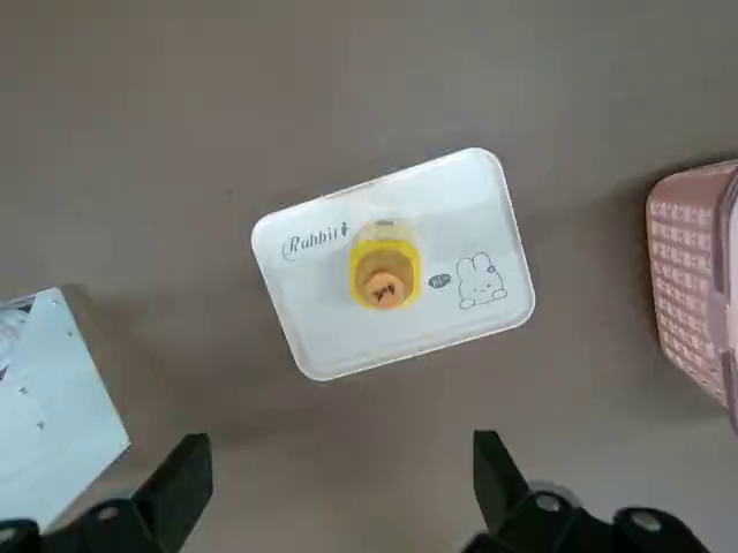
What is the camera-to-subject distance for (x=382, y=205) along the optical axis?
530mm

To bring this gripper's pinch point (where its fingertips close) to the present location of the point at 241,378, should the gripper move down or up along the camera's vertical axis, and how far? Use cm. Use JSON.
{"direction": "down", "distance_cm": 7.8}

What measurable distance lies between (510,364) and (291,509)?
0.37m

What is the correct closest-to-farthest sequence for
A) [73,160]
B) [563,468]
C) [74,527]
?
[74,527] < [73,160] < [563,468]

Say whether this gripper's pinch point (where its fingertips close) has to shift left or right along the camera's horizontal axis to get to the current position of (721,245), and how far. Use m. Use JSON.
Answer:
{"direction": "right", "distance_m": 0.301}

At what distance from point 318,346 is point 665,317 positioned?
0.41 metres

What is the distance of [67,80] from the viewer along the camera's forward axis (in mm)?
519

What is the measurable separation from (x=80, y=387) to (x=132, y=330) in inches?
3.72

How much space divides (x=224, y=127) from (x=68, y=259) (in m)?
0.27

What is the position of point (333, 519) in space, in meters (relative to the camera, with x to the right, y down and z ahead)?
(-0.052, 0.341, 0.627)

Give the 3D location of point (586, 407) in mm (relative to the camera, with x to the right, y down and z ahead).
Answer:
(278, 166, 571)

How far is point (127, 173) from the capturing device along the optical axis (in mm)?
539

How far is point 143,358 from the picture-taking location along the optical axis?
591 mm

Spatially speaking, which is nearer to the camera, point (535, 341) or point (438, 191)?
point (438, 191)

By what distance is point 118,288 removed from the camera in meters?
0.57

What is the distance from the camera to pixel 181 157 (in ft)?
1.75

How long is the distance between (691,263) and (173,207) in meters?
0.57

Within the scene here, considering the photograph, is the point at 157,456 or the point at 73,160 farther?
the point at 157,456

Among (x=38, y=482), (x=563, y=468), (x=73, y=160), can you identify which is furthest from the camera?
(x=563, y=468)

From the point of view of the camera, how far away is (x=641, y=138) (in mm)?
499

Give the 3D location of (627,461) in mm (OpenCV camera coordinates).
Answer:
(340, 242, 584)

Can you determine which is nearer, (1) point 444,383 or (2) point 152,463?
(1) point 444,383

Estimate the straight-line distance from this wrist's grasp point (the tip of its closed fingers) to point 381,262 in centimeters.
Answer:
20.4

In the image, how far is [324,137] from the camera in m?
0.52

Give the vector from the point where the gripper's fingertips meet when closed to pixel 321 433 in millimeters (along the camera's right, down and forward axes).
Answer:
(-58, 155, 444)

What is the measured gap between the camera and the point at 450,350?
56.5cm

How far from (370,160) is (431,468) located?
411 millimetres
